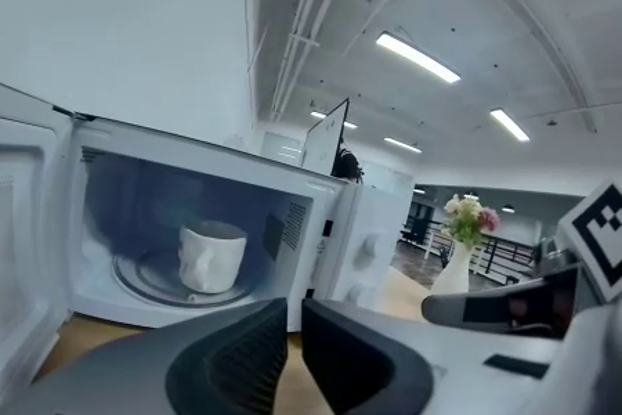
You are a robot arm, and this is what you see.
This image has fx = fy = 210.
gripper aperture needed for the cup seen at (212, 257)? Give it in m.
0.090 m
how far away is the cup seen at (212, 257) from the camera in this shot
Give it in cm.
26.2 cm
